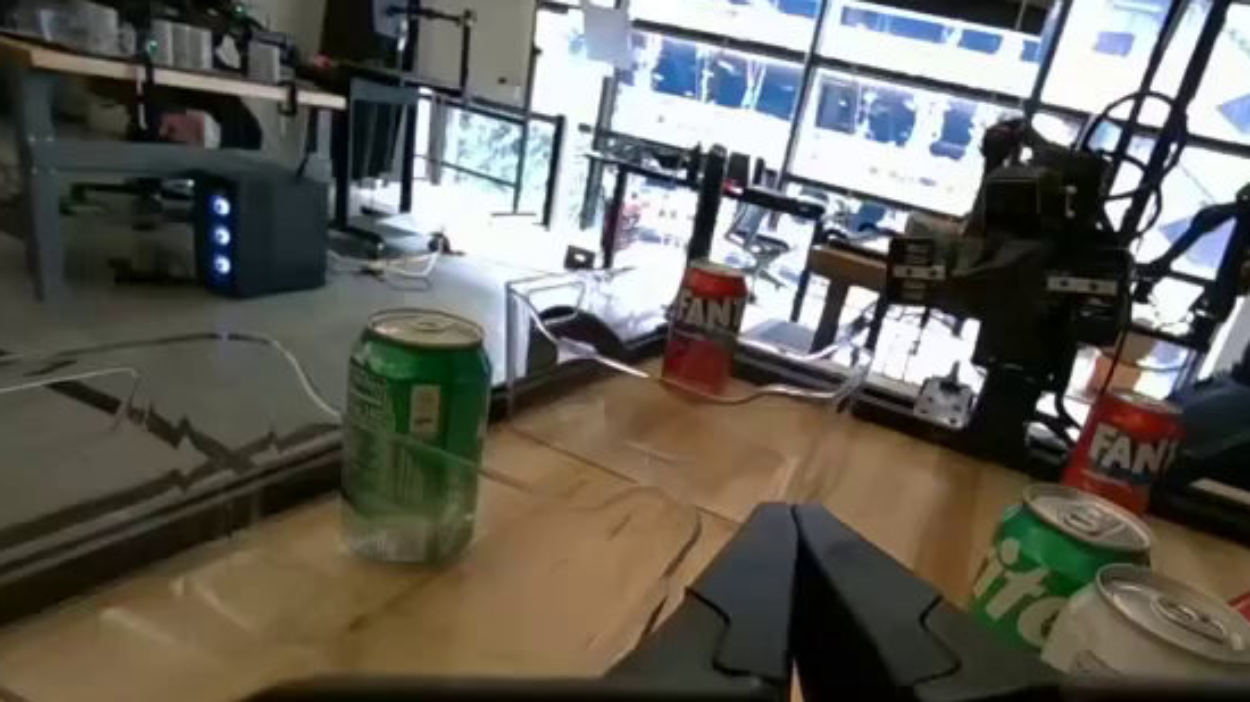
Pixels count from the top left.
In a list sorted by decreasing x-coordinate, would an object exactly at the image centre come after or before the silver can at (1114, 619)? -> After
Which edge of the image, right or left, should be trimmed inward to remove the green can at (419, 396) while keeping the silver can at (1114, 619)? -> Left
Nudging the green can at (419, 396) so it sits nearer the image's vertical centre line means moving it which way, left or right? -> Right
